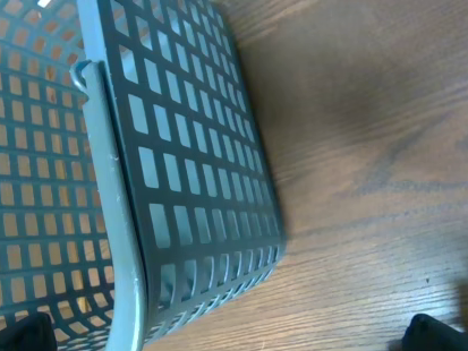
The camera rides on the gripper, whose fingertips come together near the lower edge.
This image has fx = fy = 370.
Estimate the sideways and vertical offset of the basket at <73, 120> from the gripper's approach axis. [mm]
188 millimeters left, then 34 millimeters down

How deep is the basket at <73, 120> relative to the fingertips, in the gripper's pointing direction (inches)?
14.9 inches

